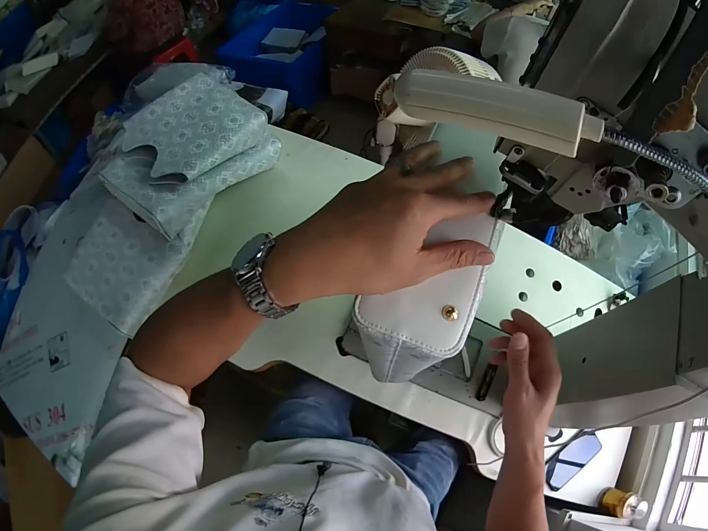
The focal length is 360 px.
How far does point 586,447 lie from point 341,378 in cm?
99.0

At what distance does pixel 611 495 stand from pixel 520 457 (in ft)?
1.708

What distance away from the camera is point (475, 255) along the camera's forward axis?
0.852ft

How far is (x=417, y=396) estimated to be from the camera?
672 mm

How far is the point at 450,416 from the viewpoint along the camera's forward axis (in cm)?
65.1

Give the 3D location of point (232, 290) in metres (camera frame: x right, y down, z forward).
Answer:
(-0.092, 0.017, 0.257)

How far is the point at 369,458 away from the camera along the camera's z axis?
0.560 metres

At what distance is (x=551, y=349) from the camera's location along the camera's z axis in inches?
13.55

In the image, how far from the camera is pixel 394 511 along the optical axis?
0.337 m

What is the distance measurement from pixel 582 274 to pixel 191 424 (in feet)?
2.886

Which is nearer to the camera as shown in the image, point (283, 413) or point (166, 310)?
point (166, 310)

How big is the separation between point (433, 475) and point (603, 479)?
17.16 inches

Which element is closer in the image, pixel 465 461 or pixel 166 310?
pixel 166 310

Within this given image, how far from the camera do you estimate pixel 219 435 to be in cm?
114.9

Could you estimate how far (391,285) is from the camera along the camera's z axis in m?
0.245

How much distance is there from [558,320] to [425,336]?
641 millimetres

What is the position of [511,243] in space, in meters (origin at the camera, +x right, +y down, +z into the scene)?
(0.376, -0.059, 0.793)

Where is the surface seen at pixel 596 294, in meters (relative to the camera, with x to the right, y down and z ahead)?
(0.608, 0.063, 0.742)

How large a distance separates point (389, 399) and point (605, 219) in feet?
1.781

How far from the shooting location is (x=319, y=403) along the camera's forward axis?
68.2cm
